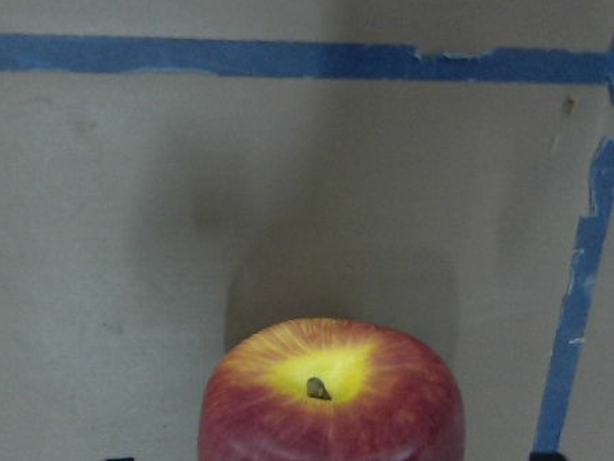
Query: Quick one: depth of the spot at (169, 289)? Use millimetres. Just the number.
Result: 203
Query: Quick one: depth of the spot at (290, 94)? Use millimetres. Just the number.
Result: 187
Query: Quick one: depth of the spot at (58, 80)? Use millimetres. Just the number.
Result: 178
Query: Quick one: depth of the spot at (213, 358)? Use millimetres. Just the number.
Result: 213
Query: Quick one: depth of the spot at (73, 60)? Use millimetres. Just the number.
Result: 177
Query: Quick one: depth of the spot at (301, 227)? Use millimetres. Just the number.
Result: 201
